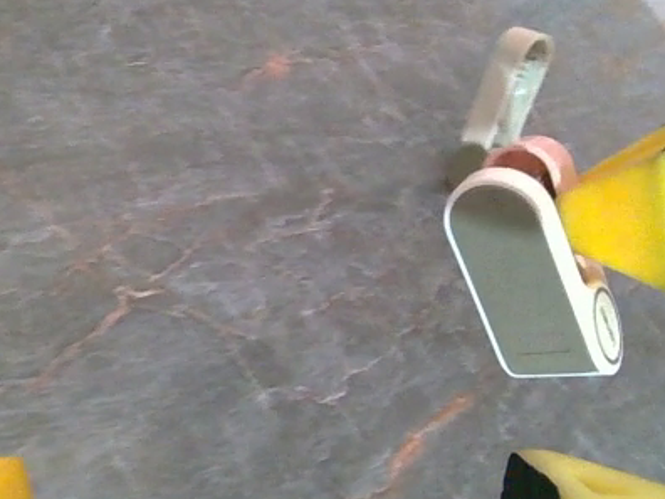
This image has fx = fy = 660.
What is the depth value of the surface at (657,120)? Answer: 55.1 cm
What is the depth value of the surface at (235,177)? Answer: 25.1 cm
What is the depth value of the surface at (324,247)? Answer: 25.7 cm
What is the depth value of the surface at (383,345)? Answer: 24.7 cm
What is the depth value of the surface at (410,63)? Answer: 37.8 cm
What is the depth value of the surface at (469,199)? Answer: 17.1 cm
